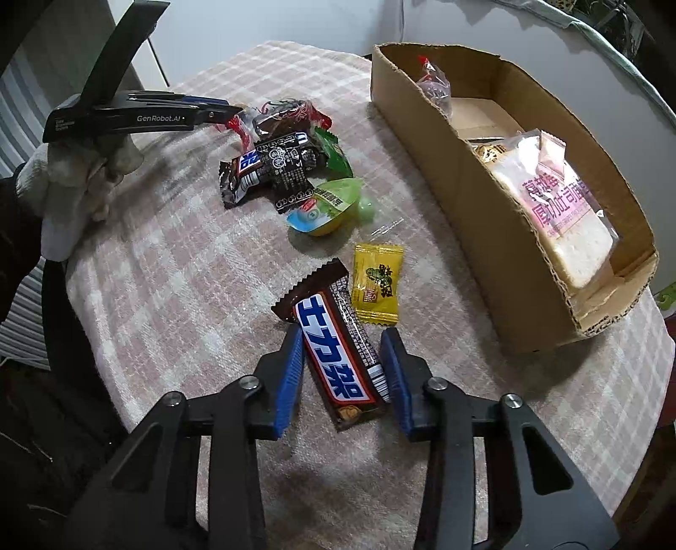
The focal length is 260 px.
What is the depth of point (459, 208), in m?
0.139
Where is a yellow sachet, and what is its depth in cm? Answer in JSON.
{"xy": [376, 262], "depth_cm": 14.4}
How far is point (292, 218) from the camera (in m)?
0.150
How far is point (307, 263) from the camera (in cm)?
15.1
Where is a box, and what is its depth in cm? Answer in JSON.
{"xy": [496, 98], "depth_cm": 21.7}
